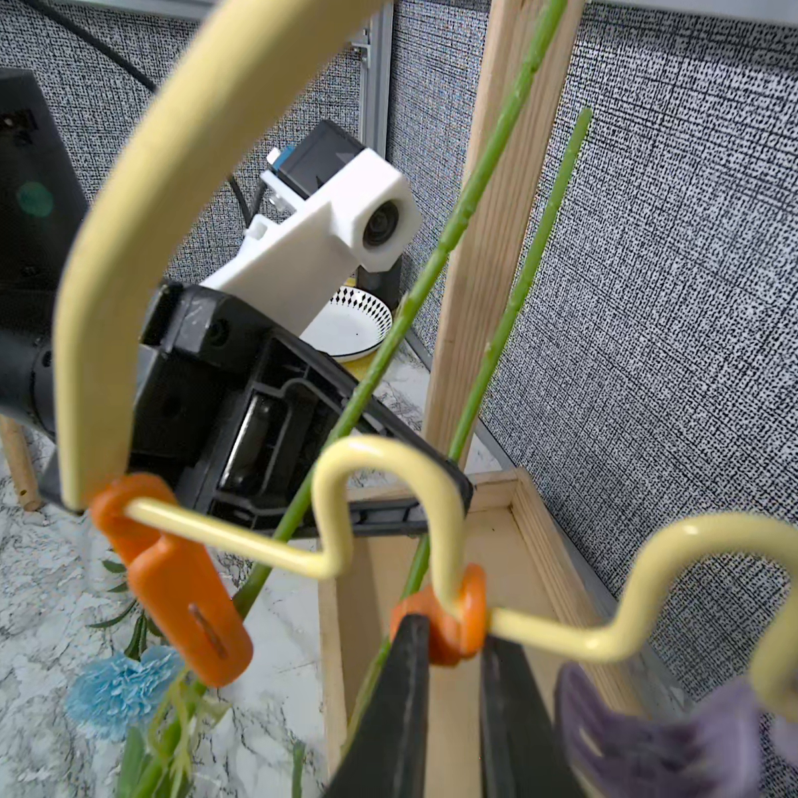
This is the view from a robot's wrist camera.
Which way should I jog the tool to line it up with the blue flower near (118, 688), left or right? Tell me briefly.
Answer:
Left.
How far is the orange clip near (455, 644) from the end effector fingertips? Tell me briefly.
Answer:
Looks like 1.1 cm.
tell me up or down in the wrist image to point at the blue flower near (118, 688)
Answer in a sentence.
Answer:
The gripper should go down.
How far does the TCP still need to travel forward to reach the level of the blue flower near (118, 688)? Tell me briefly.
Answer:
Around 12.8 cm to go.
